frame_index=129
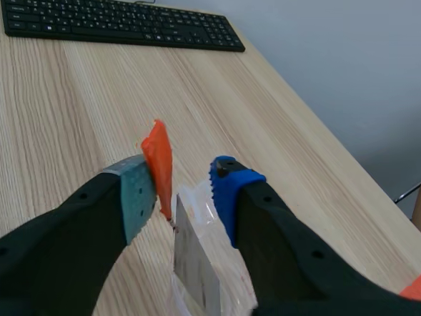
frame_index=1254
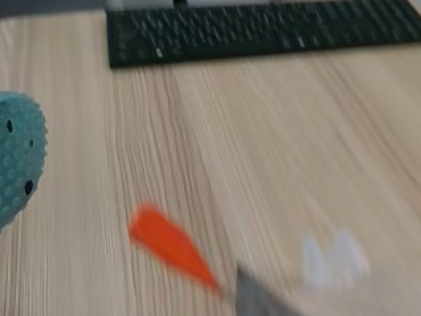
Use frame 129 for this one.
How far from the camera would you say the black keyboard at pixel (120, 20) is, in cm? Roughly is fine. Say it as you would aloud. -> forty-seven centimetres
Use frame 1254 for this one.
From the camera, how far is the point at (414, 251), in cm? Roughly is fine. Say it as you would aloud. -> forty centimetres
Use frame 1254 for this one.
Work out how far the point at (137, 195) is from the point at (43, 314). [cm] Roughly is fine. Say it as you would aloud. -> twelve centimetres
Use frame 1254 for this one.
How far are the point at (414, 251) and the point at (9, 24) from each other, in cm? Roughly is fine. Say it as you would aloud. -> fifty-four centimetres
